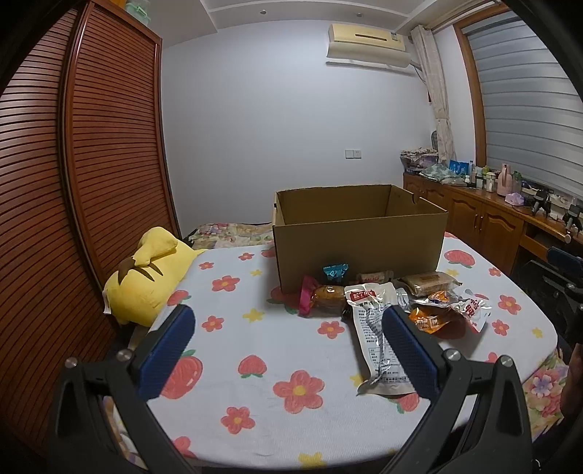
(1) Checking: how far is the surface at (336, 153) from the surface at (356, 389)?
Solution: Estimated: 2.19 m.
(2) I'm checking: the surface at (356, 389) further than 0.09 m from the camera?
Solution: Yes.
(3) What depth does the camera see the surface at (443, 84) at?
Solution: Approximately 1.39 m.
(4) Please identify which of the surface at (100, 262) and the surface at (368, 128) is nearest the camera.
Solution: It's the surface at (100, 262).
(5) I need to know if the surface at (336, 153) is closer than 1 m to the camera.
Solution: No.
